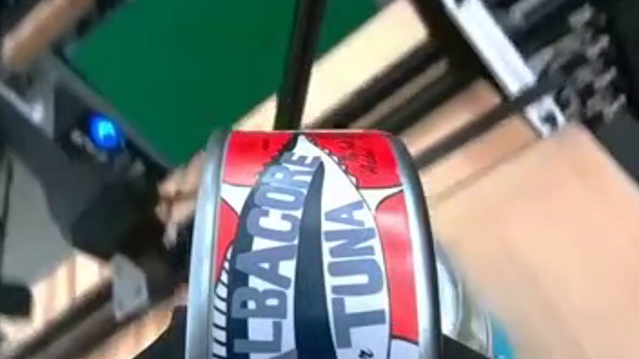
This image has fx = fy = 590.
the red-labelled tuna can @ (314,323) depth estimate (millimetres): 77
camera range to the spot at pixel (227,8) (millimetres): 1691
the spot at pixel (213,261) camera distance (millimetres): 80
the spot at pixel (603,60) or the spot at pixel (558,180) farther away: spot at pixel (603,60)
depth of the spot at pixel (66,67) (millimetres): 1789
